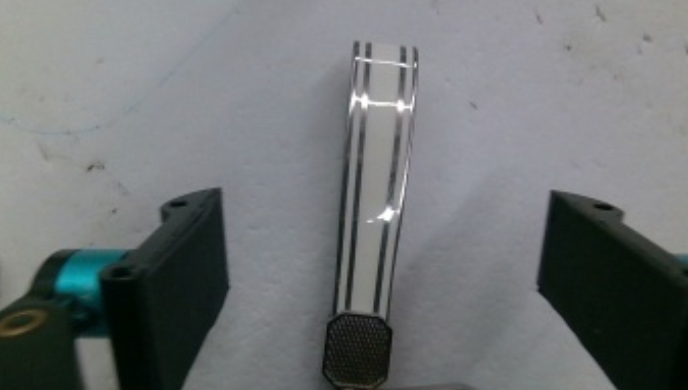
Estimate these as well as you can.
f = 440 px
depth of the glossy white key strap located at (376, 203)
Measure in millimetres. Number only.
115
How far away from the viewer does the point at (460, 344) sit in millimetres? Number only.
119
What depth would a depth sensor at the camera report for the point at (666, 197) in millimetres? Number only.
131
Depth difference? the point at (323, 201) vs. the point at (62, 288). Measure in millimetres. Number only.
53
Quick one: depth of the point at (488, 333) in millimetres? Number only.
120
